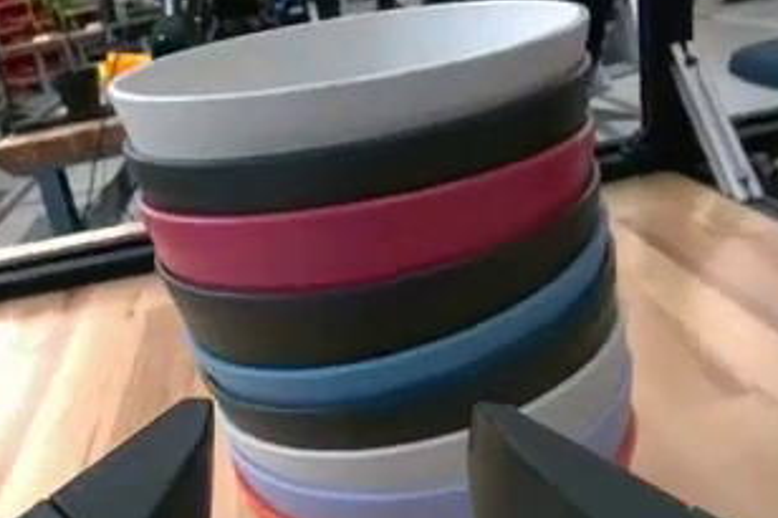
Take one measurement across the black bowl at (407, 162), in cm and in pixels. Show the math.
True size ≈ 12.7 cm
Opposite edges: (139, 192), (586, 110)
Size in pixels = √((586 - 139)² + (192 - 110)²) = 454 px
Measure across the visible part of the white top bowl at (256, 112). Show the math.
True size ≈ 12.7 cm
Opposite edges: (121, 119), (584, 38)
Size in pixels = √((584 - 121)² + (119 - 38)²) = 470 px
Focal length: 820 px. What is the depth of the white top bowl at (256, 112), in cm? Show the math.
Distance from the camera = focal length · true size / size in pixels = 820 · 12.7 / 470 = 22.2 cm
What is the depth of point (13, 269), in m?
0.825
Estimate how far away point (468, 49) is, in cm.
29.9
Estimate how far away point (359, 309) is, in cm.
22.6
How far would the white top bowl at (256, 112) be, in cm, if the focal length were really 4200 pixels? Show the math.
Distance from the camera = focal length · true size / size in pixels = 4200 · 12.7 / 470 = 113.5 cm
